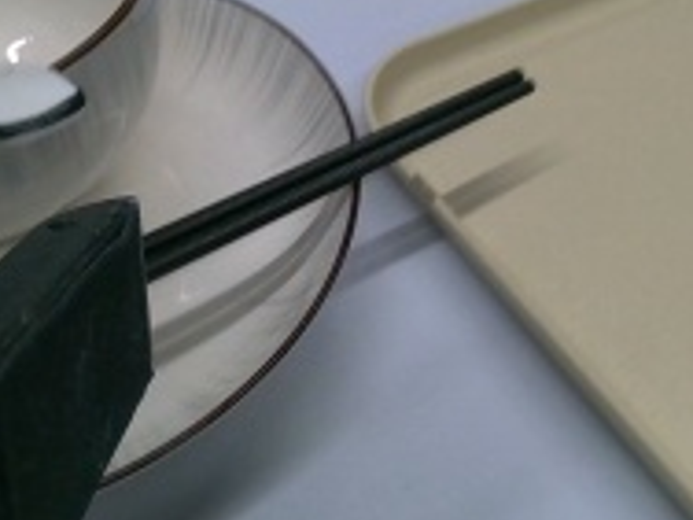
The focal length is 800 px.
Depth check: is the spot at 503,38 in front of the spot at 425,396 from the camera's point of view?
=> no
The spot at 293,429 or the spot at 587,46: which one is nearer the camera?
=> spot at 293,429
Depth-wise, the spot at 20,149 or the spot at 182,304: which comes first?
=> spot at 20,149
